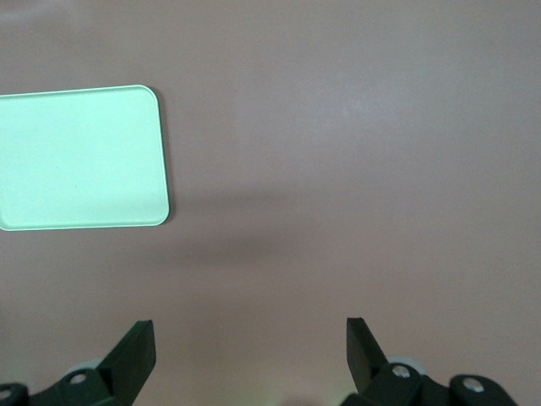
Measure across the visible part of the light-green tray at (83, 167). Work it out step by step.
Actual span: about 26.9 cm
Edge pixels: (79, 89), (85, 227)
Apparent span = sqrt((85 - 79)^2 + (227 - 89)^2) = 138 px
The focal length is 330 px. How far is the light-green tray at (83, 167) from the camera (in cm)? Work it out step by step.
Depth = focal length * actual span / apparent span = 330 * 26.9 / 138 = 64.3 cm
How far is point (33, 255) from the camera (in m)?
0.69
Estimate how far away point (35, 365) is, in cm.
73.7
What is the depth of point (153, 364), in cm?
14.7
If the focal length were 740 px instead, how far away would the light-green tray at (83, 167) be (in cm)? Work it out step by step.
Depth = focal length * actual span / apparent span = 740 * 26.9 / 138 = 144.2 cm
